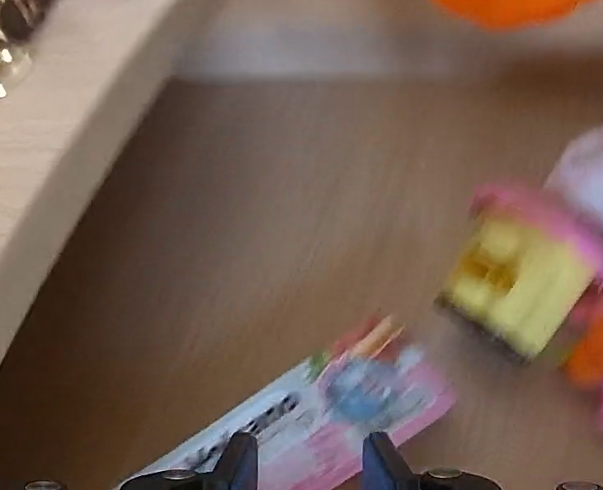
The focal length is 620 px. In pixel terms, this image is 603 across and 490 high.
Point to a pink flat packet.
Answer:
(303, 455)

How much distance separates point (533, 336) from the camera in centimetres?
18.3

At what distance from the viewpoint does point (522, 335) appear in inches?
7.28

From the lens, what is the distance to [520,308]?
18.7cm

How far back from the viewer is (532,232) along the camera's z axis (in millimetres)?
192

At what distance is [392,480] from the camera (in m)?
0.108

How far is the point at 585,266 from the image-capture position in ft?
0.595

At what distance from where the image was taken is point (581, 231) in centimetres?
18.6
